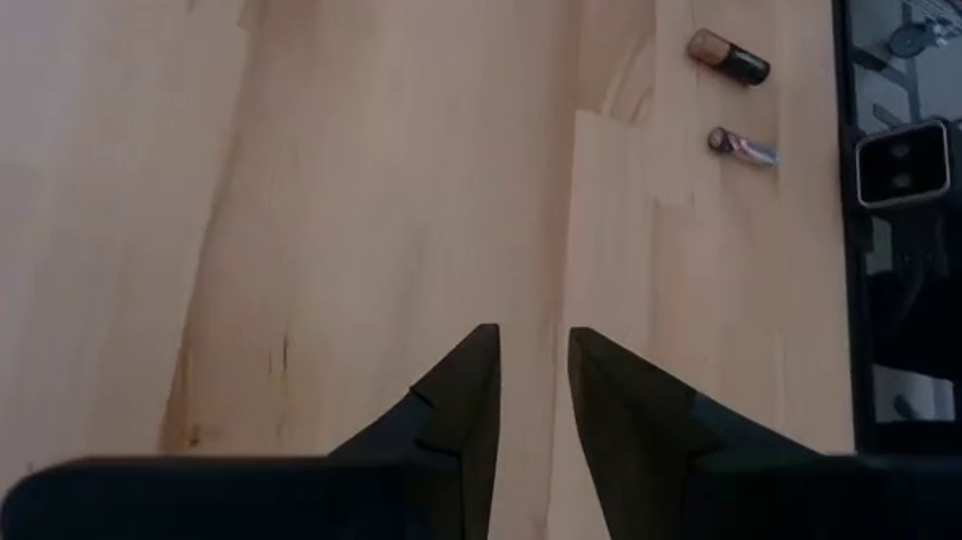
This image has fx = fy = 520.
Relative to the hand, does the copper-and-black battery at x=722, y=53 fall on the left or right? right
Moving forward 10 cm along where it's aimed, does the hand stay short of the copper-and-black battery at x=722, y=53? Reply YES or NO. YES
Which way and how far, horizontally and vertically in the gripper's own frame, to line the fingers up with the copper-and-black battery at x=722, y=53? right by 11.9 cm, up by 6.4 cm
